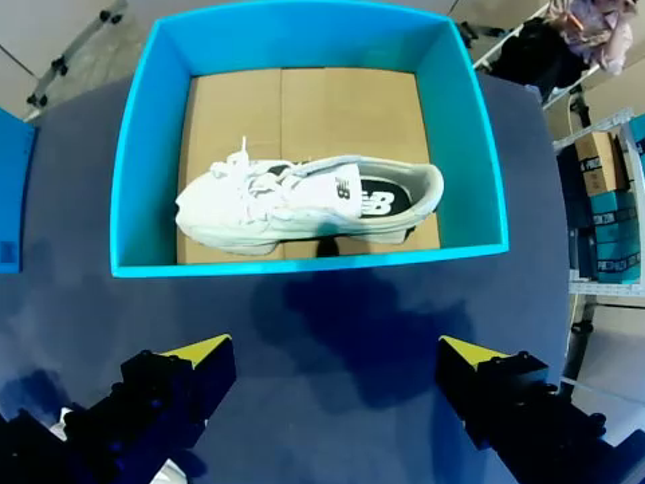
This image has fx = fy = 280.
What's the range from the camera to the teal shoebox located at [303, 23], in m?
About 0.273 metres.
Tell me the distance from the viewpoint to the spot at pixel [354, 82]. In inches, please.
About 14.7 inches.
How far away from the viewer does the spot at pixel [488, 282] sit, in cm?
About 37.3 centimetres.
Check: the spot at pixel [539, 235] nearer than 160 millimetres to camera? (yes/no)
No.
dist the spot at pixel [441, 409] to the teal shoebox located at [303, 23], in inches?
About 22.7 inches.
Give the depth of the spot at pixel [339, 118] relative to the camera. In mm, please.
About 368 millimetres.
